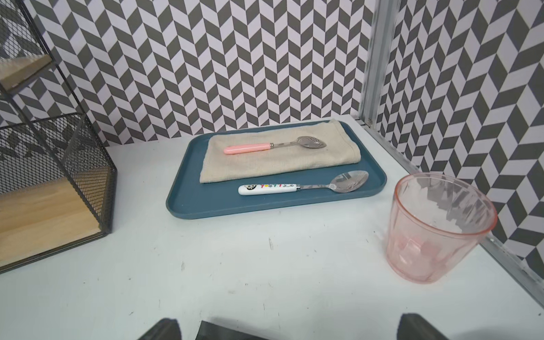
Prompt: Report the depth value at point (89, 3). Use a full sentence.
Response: Point (89, 3) has a depth from the camera of 399 mm.

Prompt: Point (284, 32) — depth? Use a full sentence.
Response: Along the camera's viewing axis, point (284, 32) is 477 mm out.

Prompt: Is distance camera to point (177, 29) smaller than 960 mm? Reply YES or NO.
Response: YES.

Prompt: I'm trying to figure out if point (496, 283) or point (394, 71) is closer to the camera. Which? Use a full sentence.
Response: The nearer to the camera, of point (496, 283) and point (394, 71), is point (496, 283).

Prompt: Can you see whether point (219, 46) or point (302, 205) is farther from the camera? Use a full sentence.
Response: Between point (219, 46) and point (302, 205), the one lying at greater depth is point (219, 46).

